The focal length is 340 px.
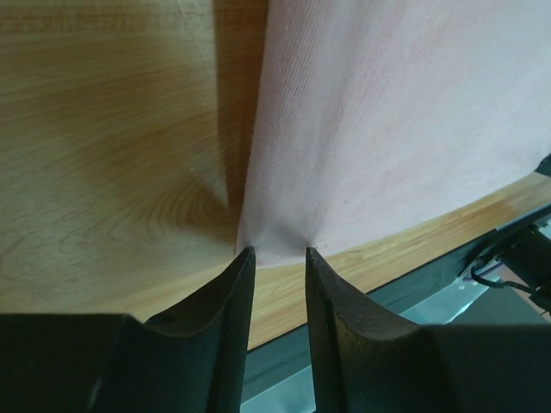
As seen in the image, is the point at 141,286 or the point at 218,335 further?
the point at 141,286

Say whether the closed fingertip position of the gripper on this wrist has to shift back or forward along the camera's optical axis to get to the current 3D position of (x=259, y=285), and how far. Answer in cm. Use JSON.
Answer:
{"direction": "forward", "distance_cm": 3.7}

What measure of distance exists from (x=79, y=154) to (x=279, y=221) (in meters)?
0.08

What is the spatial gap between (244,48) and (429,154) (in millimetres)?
123

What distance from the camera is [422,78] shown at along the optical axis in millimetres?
132

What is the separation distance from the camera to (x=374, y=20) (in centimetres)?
9.9

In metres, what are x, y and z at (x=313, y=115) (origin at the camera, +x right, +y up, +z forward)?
(0.011, 0.031, 0.112)

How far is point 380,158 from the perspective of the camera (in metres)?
0.15

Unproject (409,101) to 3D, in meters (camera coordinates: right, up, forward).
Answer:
(0.053, 0.044, 0.138)

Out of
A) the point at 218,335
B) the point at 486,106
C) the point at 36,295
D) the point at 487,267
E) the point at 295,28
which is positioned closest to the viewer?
the point at 218,335

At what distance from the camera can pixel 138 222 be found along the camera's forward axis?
0.11m

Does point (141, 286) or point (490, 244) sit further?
point (490, 244)

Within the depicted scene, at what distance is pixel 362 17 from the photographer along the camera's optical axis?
0.313 feet

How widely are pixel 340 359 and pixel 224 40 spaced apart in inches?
3.00

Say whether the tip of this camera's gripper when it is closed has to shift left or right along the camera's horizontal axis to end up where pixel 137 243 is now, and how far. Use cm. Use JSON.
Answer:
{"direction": "left", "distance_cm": 4.9}

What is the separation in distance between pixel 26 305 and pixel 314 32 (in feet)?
0.41

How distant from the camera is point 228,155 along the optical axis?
0.358 feet

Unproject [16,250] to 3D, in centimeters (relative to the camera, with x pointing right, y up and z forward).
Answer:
(-7.5, -1.2, 9.4)

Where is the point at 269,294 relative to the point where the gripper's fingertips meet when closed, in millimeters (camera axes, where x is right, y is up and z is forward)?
(-6, -31, 53)

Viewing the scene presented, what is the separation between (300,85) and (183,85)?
3.4cm

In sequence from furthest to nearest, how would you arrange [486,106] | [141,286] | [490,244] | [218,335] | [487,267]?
[487,267] > [490,244] > [486,106] > [141,286] > [218,335]

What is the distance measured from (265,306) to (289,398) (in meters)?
0.31

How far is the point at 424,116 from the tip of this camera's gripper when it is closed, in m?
0.09

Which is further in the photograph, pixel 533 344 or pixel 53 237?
pixel 53 237

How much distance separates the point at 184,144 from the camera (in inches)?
3.83

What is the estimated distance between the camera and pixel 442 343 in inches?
1.25

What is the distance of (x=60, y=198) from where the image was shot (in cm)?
9.0
